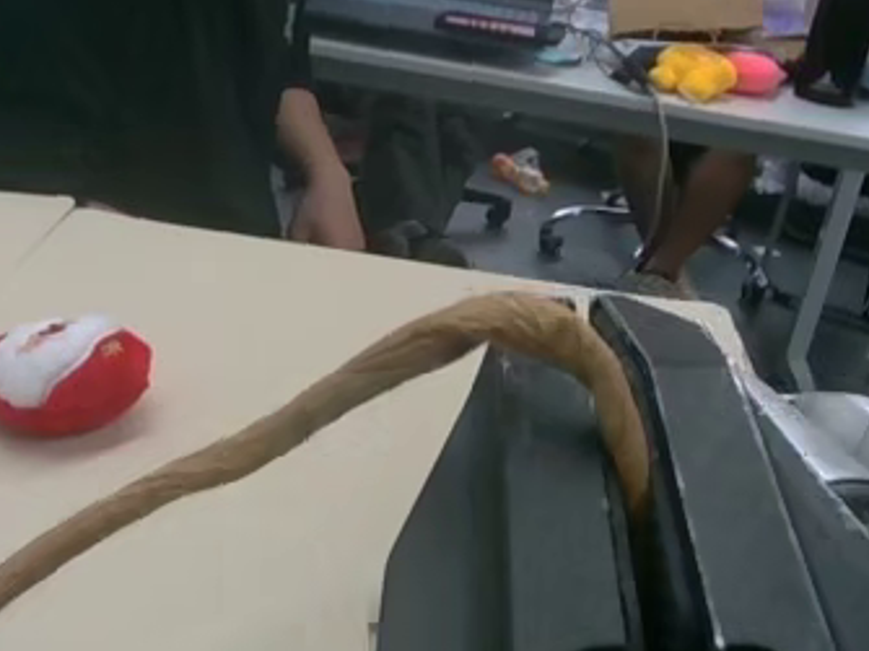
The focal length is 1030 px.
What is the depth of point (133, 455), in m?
0.472
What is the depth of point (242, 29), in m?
0.909
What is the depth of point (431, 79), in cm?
113.3
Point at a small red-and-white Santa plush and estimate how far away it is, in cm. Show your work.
Location: (53, 379)
Edges: (52, 323), (66, 434)
Size in the image = √((66 − 52)² + (434 − 323)²) = 112 px
Real size ≈ 5.3 cm
Depth = focal length × real size / size in the image = 1030 × 5.3 / 112 = 48.7 cm
